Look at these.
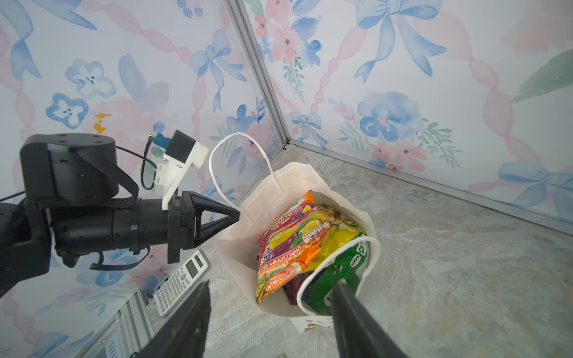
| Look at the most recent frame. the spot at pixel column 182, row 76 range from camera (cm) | 53.8 |
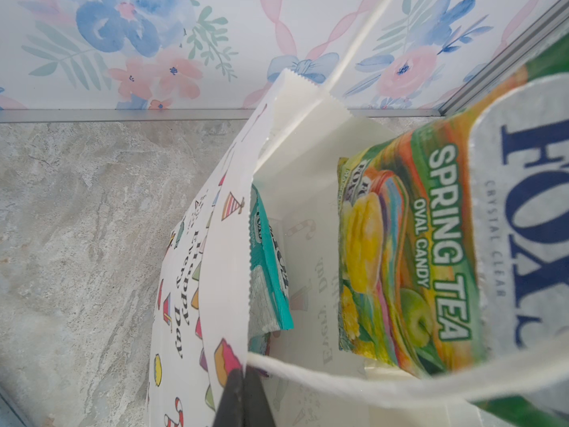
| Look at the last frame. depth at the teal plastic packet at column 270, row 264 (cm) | 21.6 |
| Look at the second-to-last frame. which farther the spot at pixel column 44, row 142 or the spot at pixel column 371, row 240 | spot at pixel column 371, row 240 |
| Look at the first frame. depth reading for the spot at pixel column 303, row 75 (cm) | 58.9 |
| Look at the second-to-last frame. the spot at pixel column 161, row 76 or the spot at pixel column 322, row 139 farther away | spot at pixel column 322, row 139 |
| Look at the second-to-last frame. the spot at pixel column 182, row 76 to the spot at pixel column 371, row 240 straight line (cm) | 57.0 |
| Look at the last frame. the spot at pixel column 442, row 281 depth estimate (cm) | 11.1 |
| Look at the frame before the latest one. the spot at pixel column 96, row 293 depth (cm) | 55.8 |
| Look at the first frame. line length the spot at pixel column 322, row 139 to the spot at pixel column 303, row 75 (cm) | 22.4 |
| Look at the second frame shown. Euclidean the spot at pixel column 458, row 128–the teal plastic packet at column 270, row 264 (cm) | 14.8 |
